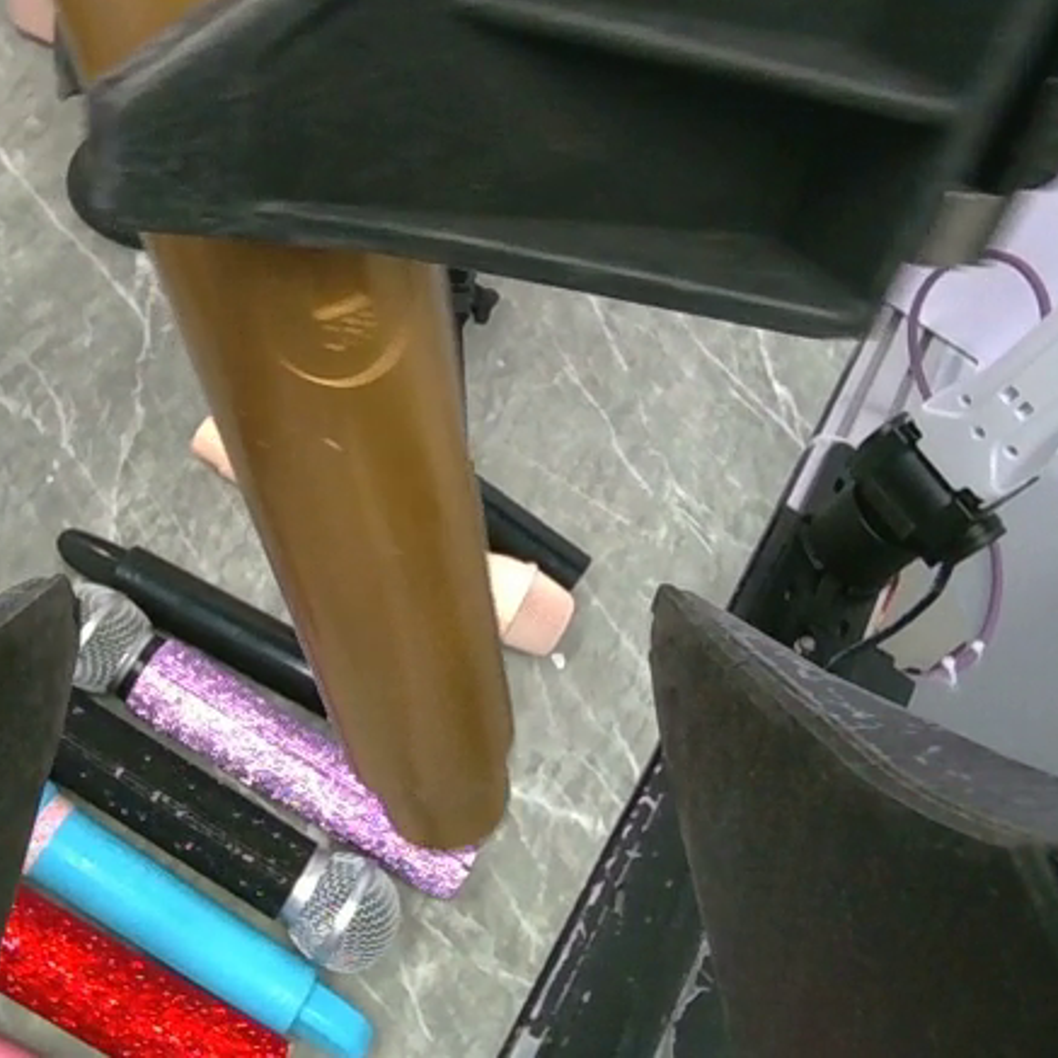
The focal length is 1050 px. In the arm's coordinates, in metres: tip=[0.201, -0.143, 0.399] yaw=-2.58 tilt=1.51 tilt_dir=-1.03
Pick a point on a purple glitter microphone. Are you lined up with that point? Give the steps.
Purple glitter microphone: pixel (182, 693)
Going straight down, the gripper lands at: (361, 606)
Offset right in the image ≈ -0.013 m
Offset up in the image ≈ 0.133 m (as if seen from straight overhead; perspective puts the point's pixel below the landing spot)
Image right, in the arm's axes = (cos(yaw), sin(yaw)) = (cos(-2.58), sin(-2.58)) = (-0.846, -0.533)
Image up, in the arm's axes = (-sin(yaw), cos(yaw)) = (0.533, -0.846)
Move = offset right · image right + offset up · image up = -0.013 · (-0.846, -0.533) + 0.133 · (0.533, -0.846) = (0.082, -0.106) m
Target = tip + move = (0.201, -0.143) + (0.082, -0.106) = (0.283, -0.249) m
Length of the move = √(0.082² + (-0.106)²) = 0.134 m
Lined up (within 0.02 m)? 0.134 ≥ 0.02, so no
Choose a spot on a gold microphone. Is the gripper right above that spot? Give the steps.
Gold microphone: pixel (311, 325)
Going straight down, the gripper lands at: (361, 606)
Offset right in the image ≈ -0.016 m
Offset up in the image ≈ 0.009 m
Image right, in the arm's axes = (cos(yaw), sin(yaw)) = (cos(-2.58), sin(-2.58)) = (-0.846, -0.533)
Image up, in the arm's axes = (-sin(yaw), cos(yaw)) = (0.533, -0.846)
Move = offset right · image right + offset up · image up = -0.016 · (-0.846, -0.533) + 0.009 · (0.533, -0.846) = (0.018, 0.001) m
Target = tip + move = (0.201, -0.143) + (0.018, 0.001) = (0.219, -0.142) m
Length of the move = √(0.018² + 0.001²) = 0.018 m
Lined up (within 0.02 m)? 0.018 < 0.02, so yes
